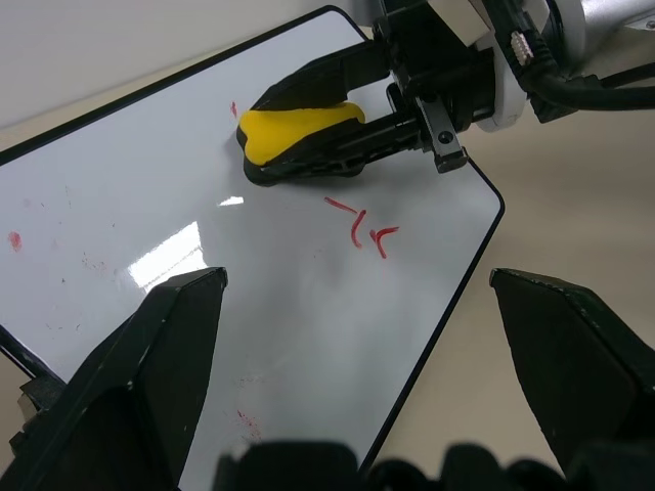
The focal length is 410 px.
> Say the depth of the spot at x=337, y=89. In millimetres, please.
193 millimetres.
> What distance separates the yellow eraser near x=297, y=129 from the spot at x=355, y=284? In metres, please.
0.082 metres.
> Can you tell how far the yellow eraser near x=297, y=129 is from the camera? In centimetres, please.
18.8 centimetres.
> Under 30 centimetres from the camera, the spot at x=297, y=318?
Yes.
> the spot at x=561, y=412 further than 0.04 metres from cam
Yes.
